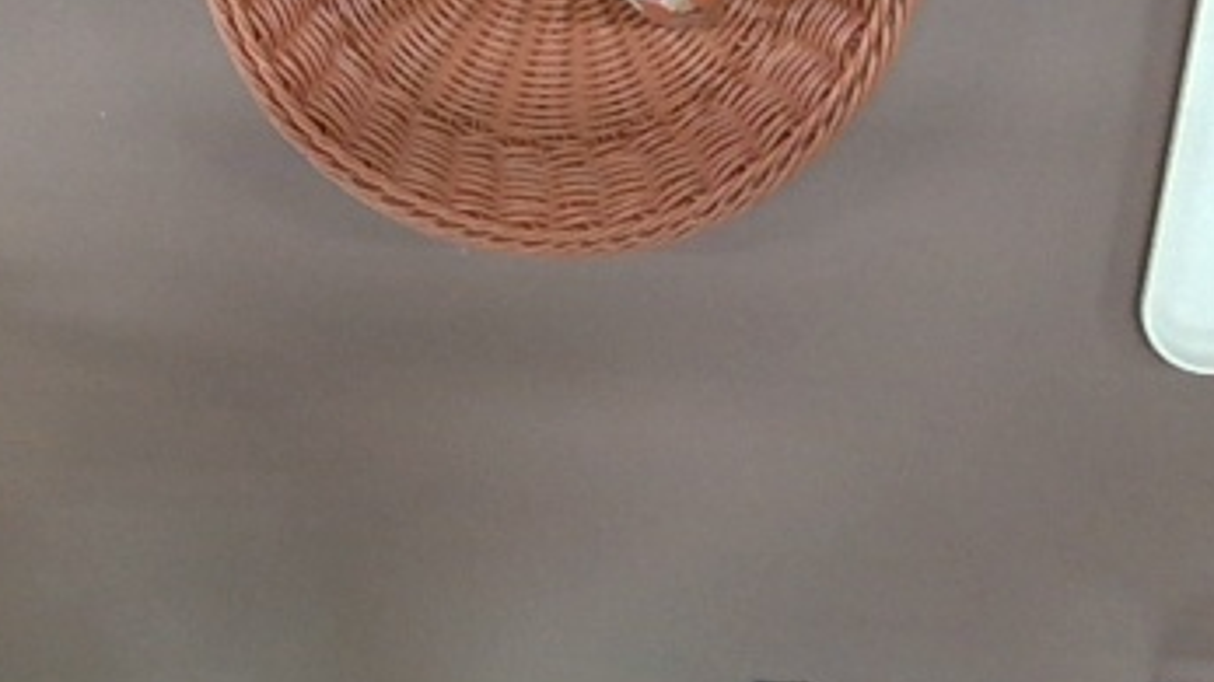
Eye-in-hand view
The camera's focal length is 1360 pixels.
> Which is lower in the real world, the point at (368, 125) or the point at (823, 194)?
The point at (823, 194).
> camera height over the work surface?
23.6 in.
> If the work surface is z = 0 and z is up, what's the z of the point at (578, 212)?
1.6 in.
